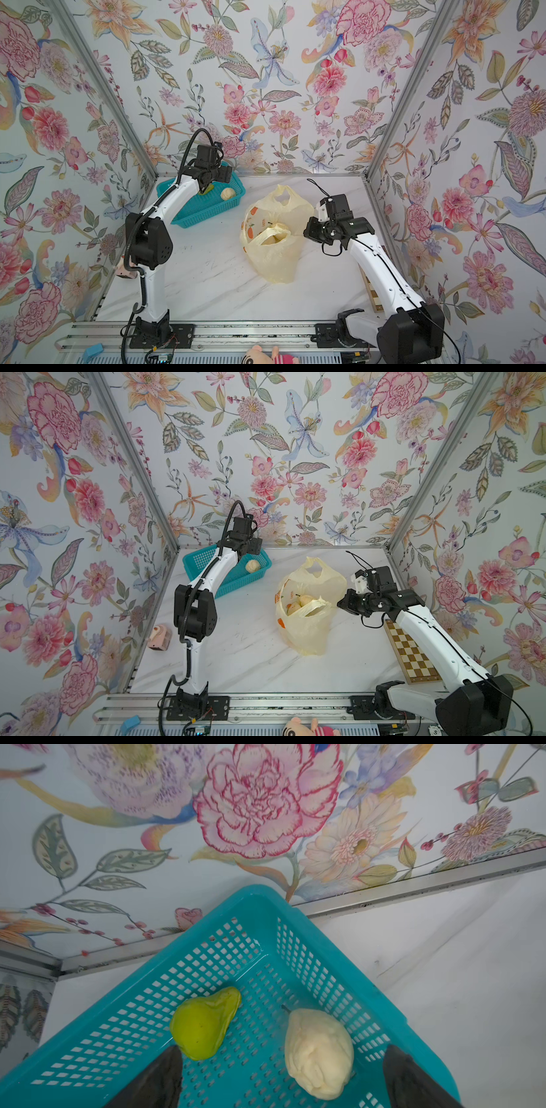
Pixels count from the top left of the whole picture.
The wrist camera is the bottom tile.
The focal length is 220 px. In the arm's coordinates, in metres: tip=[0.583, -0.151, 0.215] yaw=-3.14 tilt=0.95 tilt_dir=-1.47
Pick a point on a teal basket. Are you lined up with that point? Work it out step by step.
Teal basket: at (347, 976)
Spot straight below the gripper: (302, 1056)
Gap right in the image ≈ 0.044 m
Gap up in the image ≈ 0.059 m
Image right, in the arm's axes = (cos(yaw), sin(yaw)) = (cos(-3.14), sin(-3.14)) = (-1.000, -0.002)
Image up, in the arm's axes = (-sin(yaw), cos(yaw)) = (0.002, -1.000)
Move = gap right × image right + gap up × image up = 0.044 × (-1.000, -0.002) + 0.059 × (0.002, -1.000) = (-0.044, -0.059) m
Goal = tip + move = (0.583, -0.151) + (-0.044, -0.059) = (0.539, -0.210) m
Distance to move = √((-0.044)² + (-0.059)²) = 0.074 m
Lined up (within 0.02 m)? 0.074 ≥ 0.02, so no
